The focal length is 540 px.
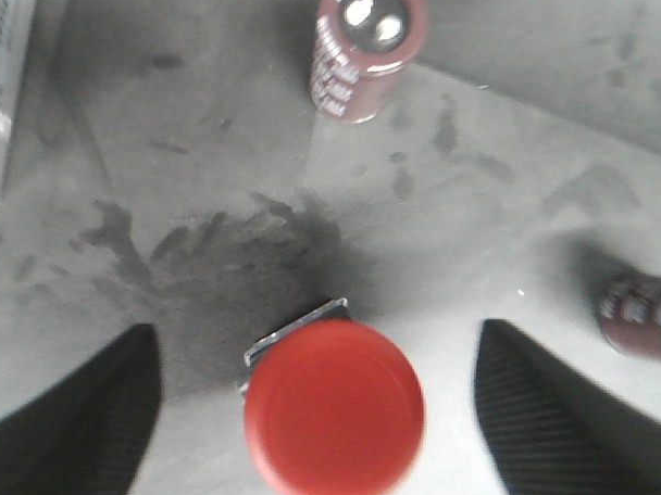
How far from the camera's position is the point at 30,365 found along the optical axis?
18.2cm

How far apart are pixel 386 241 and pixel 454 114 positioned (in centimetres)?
5.5

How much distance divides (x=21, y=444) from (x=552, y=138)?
7.57 inches

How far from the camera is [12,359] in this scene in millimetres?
181

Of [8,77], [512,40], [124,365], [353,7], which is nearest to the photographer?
[124,365]

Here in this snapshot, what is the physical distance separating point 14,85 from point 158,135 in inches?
2.01

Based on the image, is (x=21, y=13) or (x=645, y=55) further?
(x=645, y=55)

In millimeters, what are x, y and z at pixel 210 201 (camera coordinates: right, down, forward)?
(-43, -17, 190)

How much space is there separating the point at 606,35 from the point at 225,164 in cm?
15.4

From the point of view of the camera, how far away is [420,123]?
19.9 cm

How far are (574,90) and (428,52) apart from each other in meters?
0.057

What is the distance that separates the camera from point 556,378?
90 mm

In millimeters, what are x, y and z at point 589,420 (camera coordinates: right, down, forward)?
(36, 24, 78)

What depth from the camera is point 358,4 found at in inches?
5.76

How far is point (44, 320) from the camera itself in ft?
0.601

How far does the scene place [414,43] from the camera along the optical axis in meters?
0.148

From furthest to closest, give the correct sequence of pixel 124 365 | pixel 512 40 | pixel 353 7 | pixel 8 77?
pixel 512 40
pixel 8 77
pixel 353 7
pixel 124 365

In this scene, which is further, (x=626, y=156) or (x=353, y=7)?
(x=626, y=156)

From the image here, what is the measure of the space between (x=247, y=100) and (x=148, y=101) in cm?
3.5

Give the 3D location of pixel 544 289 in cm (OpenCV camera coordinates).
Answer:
(7.7, 1.5, 19.8)

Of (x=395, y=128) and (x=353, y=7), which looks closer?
(x=353, y=7)

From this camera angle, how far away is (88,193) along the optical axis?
0.187 m

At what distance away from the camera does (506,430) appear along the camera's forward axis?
0.106 metres
